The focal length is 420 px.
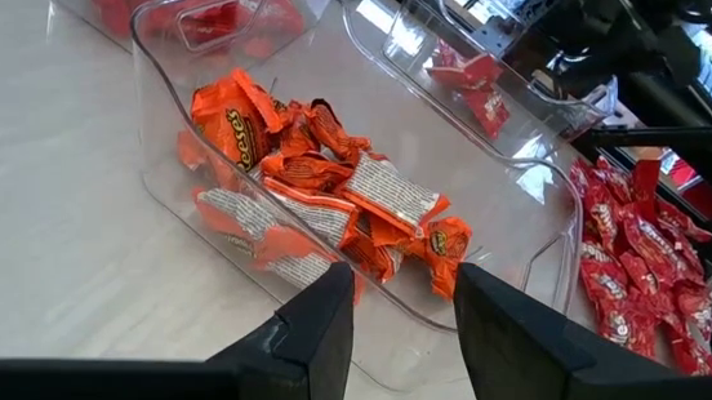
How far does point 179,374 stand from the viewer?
0.111 feet

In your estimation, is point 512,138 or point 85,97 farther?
point 512,138

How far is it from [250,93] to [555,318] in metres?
0.253

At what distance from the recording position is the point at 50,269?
0.210 m

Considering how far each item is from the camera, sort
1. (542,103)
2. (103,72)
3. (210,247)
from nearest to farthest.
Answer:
(210,247)
(103,72)
(542,103)

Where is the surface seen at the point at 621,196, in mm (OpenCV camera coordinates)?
(321, -4, 504)

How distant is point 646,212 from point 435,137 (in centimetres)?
29.3

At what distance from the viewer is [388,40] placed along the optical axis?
1.704ft

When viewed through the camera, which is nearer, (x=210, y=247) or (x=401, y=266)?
(x=210, y=247)

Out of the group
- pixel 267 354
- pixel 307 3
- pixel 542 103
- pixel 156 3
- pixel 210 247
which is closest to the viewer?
pixel 267 354

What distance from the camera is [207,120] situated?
0.256 metres

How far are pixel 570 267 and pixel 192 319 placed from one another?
212 mm

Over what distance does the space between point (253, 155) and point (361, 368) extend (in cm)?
15.4

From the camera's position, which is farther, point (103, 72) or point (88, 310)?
point (103, 72)

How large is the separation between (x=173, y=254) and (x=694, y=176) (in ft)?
3.128

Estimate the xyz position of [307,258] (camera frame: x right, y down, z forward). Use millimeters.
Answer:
(-29, 35, 246)

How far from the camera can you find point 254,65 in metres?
0.377

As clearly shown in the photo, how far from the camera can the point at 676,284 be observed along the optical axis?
45.4cm

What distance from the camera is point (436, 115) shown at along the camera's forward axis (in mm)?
475

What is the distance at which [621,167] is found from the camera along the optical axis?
0.604m

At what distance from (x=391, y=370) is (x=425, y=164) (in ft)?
0.712

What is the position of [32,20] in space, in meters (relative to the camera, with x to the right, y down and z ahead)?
(-0.229, -0.128, 0.295)

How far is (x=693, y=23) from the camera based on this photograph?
14.68 inches
